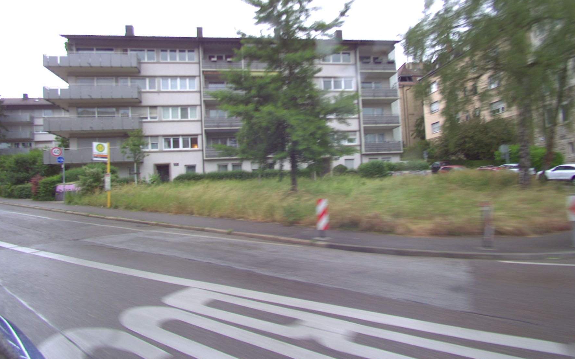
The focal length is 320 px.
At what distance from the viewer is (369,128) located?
35595 millimetres

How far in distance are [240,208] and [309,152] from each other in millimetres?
4302

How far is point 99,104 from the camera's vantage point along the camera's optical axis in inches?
1177

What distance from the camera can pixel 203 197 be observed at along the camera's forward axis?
1298cm

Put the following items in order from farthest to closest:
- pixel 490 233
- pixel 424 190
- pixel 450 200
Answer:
pixel 424 190 > pixel 450 200 > pixel 490 233

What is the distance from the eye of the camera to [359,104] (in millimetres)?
14008

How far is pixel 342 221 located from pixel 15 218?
9.95 meters

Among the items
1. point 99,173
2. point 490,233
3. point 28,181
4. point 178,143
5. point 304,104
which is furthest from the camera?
point 178,143

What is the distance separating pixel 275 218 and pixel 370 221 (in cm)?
280

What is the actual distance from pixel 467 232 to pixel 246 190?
846cm

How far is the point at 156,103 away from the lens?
30574 millimetres

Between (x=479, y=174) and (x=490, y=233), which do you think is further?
(x=479, y=174)

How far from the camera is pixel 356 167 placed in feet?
106

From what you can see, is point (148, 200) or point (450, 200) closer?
point (450, 200)

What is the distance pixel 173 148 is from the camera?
3060 cm

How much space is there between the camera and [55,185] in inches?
915

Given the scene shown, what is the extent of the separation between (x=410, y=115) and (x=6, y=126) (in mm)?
75391

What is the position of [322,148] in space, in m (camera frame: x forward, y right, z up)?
(13.87, 1.47, 1.29)

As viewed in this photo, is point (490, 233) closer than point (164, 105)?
Yes

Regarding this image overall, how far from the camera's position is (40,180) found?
22834 millimetres

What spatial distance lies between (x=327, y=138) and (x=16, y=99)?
6434 centimetres

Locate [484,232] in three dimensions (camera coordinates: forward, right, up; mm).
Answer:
(7366, 4334, -1132)

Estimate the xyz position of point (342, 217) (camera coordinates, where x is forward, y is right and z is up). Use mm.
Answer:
(9158, 1532, -1023)
